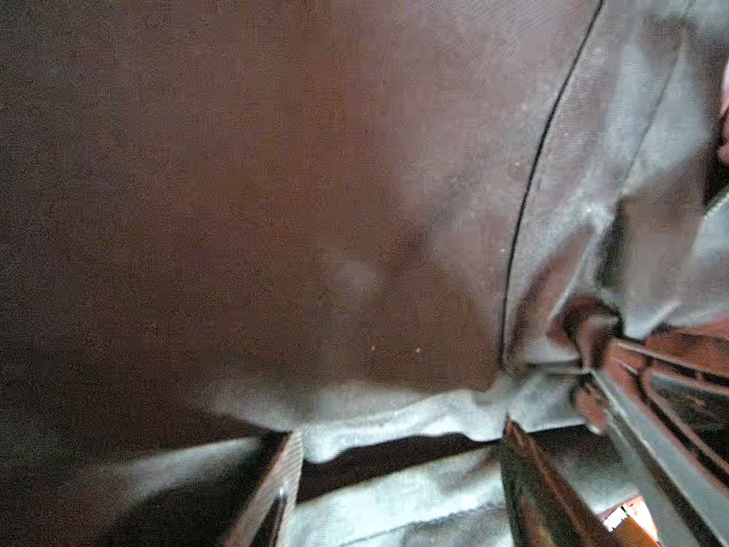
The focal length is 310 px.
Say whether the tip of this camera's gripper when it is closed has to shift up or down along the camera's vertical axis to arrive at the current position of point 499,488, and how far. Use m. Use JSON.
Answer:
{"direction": "down", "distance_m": 0.042}

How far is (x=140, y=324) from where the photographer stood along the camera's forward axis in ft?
0.254

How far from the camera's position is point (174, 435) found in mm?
87

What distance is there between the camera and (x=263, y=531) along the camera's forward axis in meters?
0.077

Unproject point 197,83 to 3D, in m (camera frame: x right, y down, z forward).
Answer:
(-0.032, -0.035, 0.063)

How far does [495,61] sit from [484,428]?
12.5cm

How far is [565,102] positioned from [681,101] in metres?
0.047

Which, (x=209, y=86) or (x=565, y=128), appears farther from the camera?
(x=565, y=128)

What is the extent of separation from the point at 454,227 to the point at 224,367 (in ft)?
0.245

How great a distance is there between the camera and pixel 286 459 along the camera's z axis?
84 millimetres

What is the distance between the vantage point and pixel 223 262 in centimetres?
7.8

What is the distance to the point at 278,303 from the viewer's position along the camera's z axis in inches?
3.33

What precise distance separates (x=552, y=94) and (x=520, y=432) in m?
0.093

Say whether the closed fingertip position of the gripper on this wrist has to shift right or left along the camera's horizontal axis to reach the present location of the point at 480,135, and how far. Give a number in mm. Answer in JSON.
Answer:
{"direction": "right", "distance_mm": 24}

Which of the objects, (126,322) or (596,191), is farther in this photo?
(596,191)

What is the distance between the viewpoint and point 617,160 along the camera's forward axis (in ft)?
0.316

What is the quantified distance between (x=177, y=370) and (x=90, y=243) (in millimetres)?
33

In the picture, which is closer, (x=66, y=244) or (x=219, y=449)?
(x=66, y=244)

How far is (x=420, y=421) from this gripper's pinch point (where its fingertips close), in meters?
0.026

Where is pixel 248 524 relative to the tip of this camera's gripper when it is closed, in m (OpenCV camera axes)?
(-0.032, 0.000, -0.028)

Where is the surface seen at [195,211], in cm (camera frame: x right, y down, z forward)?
(-3.7, -1.3, 7.2)

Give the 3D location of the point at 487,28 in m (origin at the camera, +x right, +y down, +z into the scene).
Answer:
(0.032, -0.060, 0.075)

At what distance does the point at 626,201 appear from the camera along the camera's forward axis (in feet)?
0.341

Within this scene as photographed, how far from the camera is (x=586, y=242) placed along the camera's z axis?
4.20 inches

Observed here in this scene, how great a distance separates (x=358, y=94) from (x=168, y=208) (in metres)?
0.049
